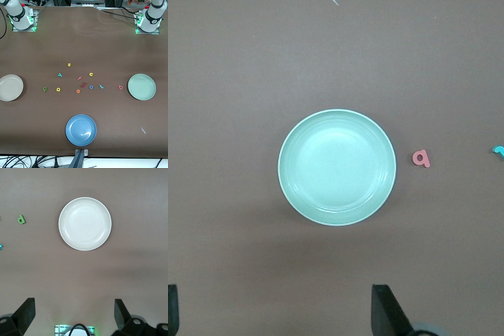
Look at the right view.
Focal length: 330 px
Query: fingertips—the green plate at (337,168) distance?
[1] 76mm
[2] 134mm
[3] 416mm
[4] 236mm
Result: 3
